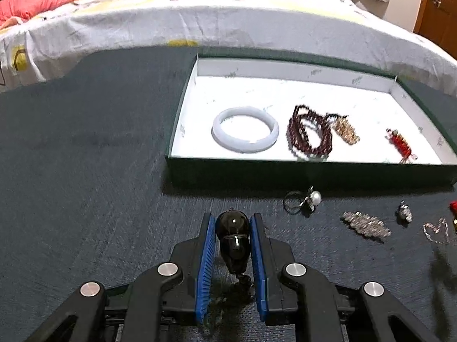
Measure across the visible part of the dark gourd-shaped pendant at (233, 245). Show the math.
Actual size ≈ 3.2 cm
Edge pixels: (231, 209), (236, 275)
Size in the image = sqrt((236 - 231)^2 + (275 - 209)^2) = 66 px
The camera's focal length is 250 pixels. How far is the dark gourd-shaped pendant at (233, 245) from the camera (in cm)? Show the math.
Depth = focal length * actual size / size in the image = 250 * 3.2 / 66 = 12.1 cm
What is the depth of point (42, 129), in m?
0.26
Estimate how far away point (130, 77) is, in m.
0.35
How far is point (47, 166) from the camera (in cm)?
21.4
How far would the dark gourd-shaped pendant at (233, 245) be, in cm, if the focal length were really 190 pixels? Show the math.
Depth = focal length * actual size / size in the image = 190 * 3.2 / 66 = 9.2 cm
